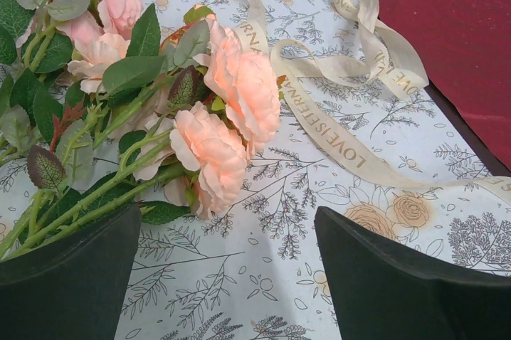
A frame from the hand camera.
Prompt: If the flowers near <216, 135> is tapped gently on its left side as the camera sees it, so it shifts a bit, are the ribbon near <336, 135> and the flowers near <216, 135> closer together or further apart afterwards?
Response: Closer together

Prompt: Suppose someone stood far beyond both objects, looking straight back toward the camera. Which would be nearer to them, the ribbon near <336, 135> or the flowers near <216, 135>?
Response: The ribbon

Prompt: If a tool sweeps the flowers near <216, 135> rightward in the camera image, does the flowers near <216, 135> get closer to the ribbon near <336, 135>?
Response: Yes

Prompt: Should the photographer's focus distance for the flowers near <216, 135> be set nearer or farther compared with that for the ribbon near <336, 135>?
Response: Nearer

